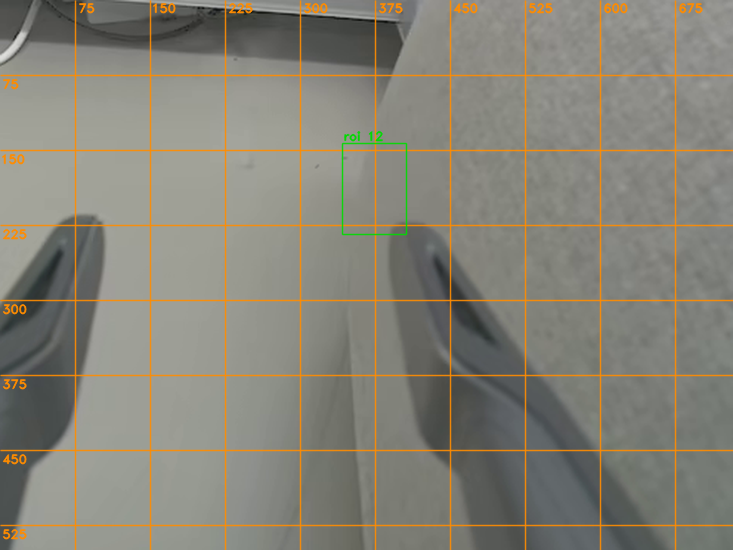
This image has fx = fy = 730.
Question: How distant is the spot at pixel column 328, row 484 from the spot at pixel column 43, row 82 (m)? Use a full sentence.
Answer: The distance separating the spot at pixel column 43, row 82 and the spot at pixel column 328, row 484 is roughly 0.389 m.

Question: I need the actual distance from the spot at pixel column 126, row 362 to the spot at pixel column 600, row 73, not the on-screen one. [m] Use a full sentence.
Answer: Measured point to point, the spot at pixel column 126, row 362 and the spot at pixel column 600, row 73 are 0.338 m apart.

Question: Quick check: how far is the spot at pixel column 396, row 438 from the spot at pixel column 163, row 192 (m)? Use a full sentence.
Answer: The estimated distance from the spot at pixel column 163, row 192 to the spot at pixel column 396, row 438 is 0.329 m.

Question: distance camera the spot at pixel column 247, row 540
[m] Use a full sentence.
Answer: In this image, the depth of the spot at pixel column 247, row 540 is roughly 0.374 m.

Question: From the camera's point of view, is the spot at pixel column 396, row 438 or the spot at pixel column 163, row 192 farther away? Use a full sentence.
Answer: In terms of distance to the camera, between the spot at pixel column 163, row 192 and the spot at pixel column 396, row 438 the larger belongs to the spot at pixel column 163, row 192.

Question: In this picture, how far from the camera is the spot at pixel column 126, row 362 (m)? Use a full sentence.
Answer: Relative to the camera, the spot at pixel column 126, row 362 sits at a depth of 0.417 m.

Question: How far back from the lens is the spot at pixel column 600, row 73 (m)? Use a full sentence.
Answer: The camera is separated from the spot at pixel column 600, row 73 by 0.152 m.

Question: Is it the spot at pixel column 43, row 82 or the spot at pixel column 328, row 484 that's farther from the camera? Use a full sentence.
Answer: Comparing how far the spot at pixel column 43, row 82 and the spot at pixel column 328, row 484 are from the camera, the farther is the spot at pixel column 43, row 82.

